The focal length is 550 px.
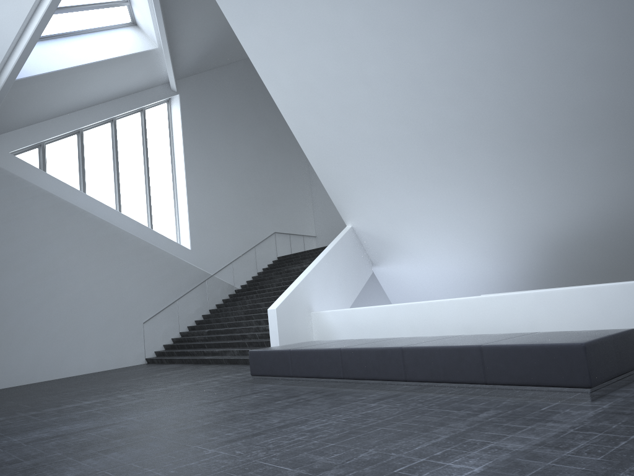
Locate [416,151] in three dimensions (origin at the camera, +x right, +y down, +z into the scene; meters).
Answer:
(2.34, -2.03, 12.92)

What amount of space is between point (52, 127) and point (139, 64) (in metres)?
3.39

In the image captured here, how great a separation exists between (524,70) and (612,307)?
13.8 ft

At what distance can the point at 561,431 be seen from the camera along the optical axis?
4411mm

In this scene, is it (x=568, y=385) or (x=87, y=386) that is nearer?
(x=568, y=385)

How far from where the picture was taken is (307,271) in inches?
572

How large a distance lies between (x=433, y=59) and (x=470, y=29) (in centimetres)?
110

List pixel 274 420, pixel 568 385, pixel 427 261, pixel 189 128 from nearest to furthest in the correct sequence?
pixel 568 385, pixel 274 420, pixel 427 261, pixel 189 128

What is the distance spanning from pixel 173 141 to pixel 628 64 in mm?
15814

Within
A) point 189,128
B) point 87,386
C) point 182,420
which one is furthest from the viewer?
point 189,128

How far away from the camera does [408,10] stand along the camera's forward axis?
979 cm

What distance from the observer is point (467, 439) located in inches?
176

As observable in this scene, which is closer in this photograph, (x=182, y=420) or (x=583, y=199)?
(x=182, y=420)

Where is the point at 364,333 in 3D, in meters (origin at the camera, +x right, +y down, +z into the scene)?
(1.10, 2.20, 12.73)

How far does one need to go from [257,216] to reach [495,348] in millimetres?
18002

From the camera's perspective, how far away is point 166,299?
1843 cm

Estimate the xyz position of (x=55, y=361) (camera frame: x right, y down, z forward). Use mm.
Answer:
(-7068, 3321, 14836)

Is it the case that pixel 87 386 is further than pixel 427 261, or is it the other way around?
pixel 427 261

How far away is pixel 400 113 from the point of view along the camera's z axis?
12.1 metres

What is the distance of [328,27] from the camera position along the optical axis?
11.2 metres

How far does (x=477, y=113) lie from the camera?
10883 millimetres

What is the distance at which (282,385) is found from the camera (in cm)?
889

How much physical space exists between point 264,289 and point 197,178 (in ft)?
16.4
